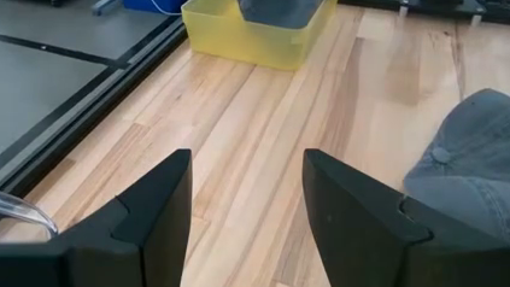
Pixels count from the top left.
**Question:** Advance the TCP 20 centimeters along its approach direction: would it remain short of the bin at pixel (x=240, y=34)? Return a boolean.
**Answer:** True

**Question:** Is the bin at pixel (x=240, y=34) within 2.5 centimeters of the gripper's line of approach? Return a boolean.
**Answer:** False

